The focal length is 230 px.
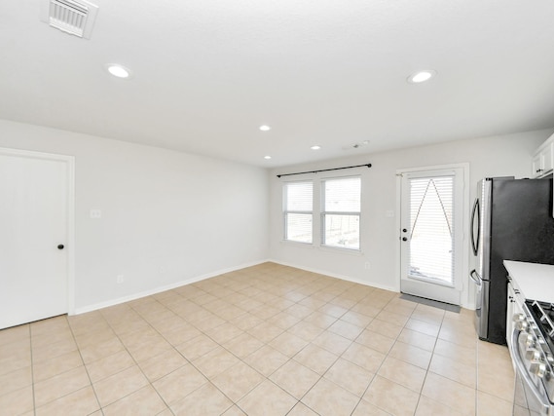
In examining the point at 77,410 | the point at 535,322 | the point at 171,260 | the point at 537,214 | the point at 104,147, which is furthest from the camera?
the point at 171,260

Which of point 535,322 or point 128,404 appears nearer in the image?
point 535,322

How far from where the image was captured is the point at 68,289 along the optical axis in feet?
10.3

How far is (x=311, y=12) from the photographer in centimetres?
116

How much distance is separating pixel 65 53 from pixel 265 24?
1.36 m

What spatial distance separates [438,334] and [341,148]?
2.92 metres

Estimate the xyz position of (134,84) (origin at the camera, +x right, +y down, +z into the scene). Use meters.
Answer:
(-1.18, -1.03, 1.90)

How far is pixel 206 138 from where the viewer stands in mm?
3385

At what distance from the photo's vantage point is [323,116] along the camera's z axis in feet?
8.27

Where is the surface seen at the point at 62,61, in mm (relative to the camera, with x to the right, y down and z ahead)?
(-1504, -1027, 1613)

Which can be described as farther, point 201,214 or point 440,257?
point 201,214

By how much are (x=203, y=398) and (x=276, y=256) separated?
4181 millimetres

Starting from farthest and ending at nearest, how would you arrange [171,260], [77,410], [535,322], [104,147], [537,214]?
1. [171,260]
2. [104,147]
3. [537,214]
4. [77,410]
5. [535,322]

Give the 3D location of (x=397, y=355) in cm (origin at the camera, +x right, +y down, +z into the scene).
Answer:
(123, 150, 229)

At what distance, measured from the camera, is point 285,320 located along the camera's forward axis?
3.00m

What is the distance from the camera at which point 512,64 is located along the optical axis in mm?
1561

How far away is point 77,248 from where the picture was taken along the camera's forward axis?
319 cm

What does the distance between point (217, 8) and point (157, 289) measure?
13.5 feet

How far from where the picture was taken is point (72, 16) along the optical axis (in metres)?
1.22

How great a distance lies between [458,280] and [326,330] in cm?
224

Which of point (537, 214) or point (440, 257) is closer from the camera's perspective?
point (537, 214)

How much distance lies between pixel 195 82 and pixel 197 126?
1069mm

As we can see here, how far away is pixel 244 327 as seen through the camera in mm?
2817
